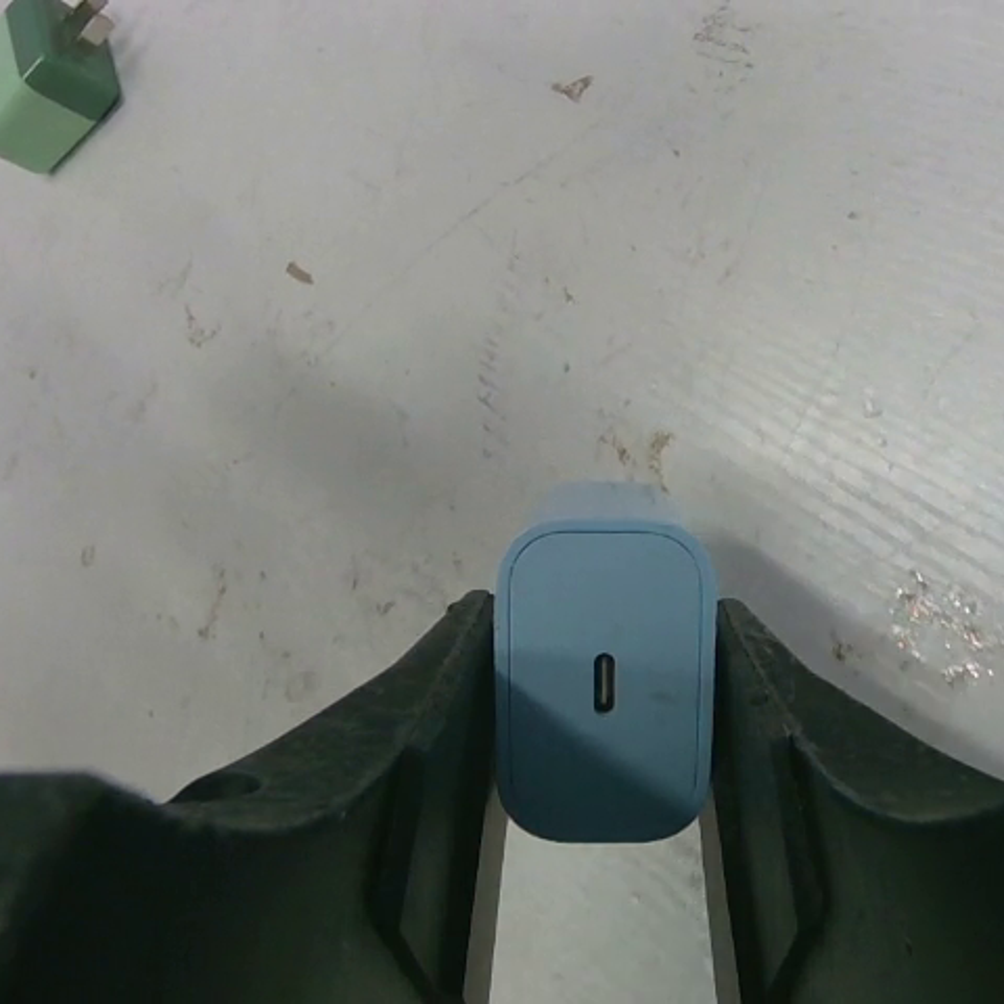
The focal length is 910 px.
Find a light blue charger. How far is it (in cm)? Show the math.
Pixel: (605, 574)
Edges: (496, 663), (714, 663)
Size in the image = 714 - 496 = 218 px
Real size ≈ 2.7 cm
Depth = focal length × real size / size in the image = 910 × 2.7 / 218 = 11.3 cm
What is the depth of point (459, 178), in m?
0.230
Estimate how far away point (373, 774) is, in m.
0.074
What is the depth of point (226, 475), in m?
0.251
